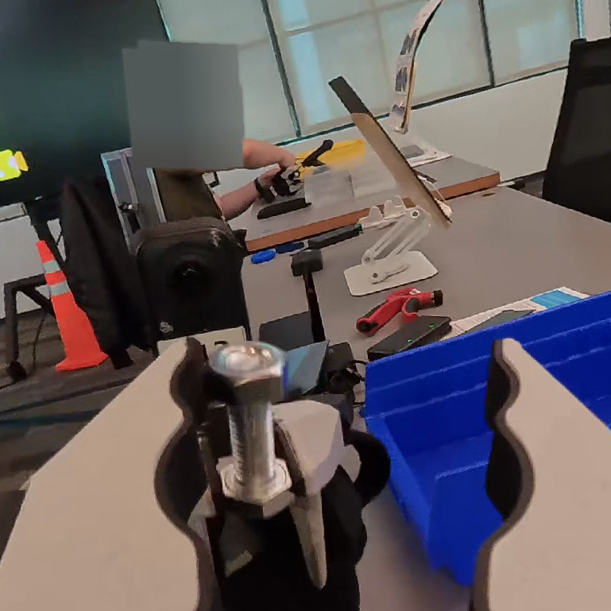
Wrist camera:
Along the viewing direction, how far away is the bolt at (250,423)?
13.8 cm

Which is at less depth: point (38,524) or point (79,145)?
Point (38,524)

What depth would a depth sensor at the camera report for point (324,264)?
153.6 cm

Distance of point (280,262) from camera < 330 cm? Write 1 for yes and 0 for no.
1

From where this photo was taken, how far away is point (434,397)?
58.2 cm

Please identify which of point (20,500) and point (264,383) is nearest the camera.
Point (20,500)

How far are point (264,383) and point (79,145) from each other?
385.7 cm

